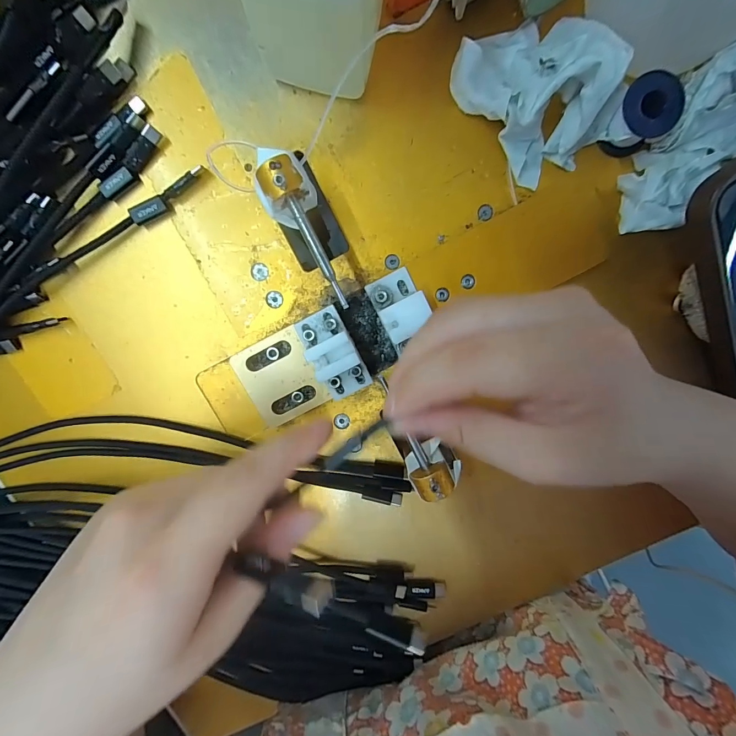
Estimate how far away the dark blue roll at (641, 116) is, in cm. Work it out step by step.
Endpoints: (667, 71), (617, 158)
Actual size ≈ 5.3 cm
Apparent size = √((667 - 617)² + (158 - 71)²) = 100 px
Focal length ≈ 340 px
Depth = focal length · actual size / apparent size = 340 · 5.3 / 100 = 18.0 cm
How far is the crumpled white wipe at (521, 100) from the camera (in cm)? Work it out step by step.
Endpoints: (450, 75), (625, 75)
Actual size ≈ 8.7 cm
Apparent size = 625 - 450 = 175 px
Depth = focal length · actual size / apparent size = 340 · 8.7 / 175 = 16.9 cm
